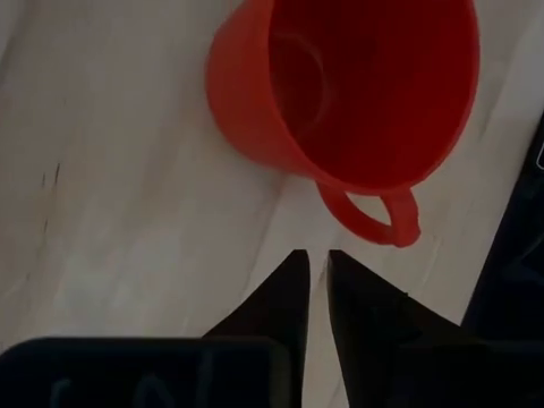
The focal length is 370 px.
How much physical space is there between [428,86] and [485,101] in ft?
0.49

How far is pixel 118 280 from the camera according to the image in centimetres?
18.6

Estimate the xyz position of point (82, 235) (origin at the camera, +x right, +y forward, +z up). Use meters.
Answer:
(-0.089, 0.176, -0.015)

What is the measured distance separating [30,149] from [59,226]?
0.04 m

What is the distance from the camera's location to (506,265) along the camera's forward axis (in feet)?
0.97

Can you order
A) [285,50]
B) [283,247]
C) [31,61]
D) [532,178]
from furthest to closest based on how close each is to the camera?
[532,178] > [283,247] > [285,50] > [31,61]

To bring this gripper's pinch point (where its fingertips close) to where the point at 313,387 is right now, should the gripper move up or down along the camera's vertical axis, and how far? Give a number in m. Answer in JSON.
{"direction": "down", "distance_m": 0.104}

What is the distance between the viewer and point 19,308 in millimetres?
172

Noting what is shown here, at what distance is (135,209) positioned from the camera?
0.600ft

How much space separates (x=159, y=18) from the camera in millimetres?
172

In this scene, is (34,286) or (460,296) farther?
(460,296)

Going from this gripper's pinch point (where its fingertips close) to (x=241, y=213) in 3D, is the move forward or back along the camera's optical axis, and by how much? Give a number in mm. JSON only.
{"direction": "forward", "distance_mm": 95}

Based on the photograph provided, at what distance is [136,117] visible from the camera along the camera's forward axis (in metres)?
0.18

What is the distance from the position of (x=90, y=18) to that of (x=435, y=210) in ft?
0.77

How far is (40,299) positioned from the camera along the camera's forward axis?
6.86 inches

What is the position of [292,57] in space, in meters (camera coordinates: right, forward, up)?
(0.011, 0.189, 0.076)

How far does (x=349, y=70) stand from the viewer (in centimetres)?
18.3

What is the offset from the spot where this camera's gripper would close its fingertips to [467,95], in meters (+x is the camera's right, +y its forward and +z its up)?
(0.057, 0.023, 0.060)

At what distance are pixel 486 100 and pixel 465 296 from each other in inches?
6.06

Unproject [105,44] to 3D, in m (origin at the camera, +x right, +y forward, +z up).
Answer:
(-0.074, 0.166, 0.071)

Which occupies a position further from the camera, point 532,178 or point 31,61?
point 532,178

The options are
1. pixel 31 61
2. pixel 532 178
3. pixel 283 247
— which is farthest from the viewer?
pixel 532 178

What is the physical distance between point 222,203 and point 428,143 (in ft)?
0.36

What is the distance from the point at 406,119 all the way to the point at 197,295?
139 millimetres

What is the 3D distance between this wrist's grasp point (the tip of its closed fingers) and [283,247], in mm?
110

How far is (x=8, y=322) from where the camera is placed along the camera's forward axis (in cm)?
17.1

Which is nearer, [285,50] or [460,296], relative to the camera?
[285,50]
